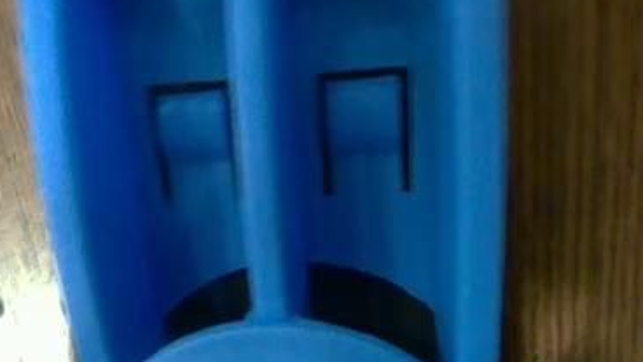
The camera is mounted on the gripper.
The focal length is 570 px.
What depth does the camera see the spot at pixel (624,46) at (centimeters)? Around 8.2 centimeters.
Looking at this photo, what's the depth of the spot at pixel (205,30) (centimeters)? I'd estimate 7.0 centimeters.
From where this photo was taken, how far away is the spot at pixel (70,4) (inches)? Approximately 2.5 inches.
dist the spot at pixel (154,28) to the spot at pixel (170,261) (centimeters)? I get 3.1 centimeters.
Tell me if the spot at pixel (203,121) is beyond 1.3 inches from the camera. yes
